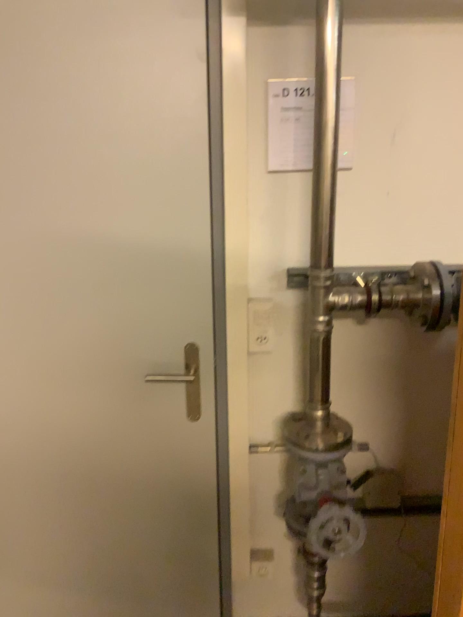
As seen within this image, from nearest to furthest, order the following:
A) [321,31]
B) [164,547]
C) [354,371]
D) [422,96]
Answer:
[321,31]
[422,96]
[354,371]
[164,547]

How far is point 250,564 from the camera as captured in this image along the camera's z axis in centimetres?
161

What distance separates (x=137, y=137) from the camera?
4.18 feet

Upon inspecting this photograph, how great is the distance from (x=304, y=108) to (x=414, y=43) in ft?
0.98

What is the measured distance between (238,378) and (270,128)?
2.20 feet

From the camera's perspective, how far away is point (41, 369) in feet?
4.67

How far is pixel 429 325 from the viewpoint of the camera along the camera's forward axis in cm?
115

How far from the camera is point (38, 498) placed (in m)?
1.53

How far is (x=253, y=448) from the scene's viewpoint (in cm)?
150

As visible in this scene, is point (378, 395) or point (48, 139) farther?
point (378, 395)

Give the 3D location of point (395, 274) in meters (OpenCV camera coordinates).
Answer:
(0.39, -0.06, 1.22)

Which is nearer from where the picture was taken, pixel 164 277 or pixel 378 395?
pixel 164 277

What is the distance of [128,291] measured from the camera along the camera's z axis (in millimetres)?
1368

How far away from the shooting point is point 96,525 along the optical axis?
5.09 ft

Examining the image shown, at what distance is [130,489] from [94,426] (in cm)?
22

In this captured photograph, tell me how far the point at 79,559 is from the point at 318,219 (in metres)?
1.26

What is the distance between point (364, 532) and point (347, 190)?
1023 mm

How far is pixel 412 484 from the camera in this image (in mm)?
1537

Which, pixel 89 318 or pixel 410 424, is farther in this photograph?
pixel 410 424

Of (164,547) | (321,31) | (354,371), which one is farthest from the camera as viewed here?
(164,547)

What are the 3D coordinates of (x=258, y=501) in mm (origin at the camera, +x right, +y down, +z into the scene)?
(83, 604, 1556)

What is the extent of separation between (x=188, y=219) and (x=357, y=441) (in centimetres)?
80

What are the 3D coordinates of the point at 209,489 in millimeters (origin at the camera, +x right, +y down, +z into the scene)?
(-61, 555, 1523)
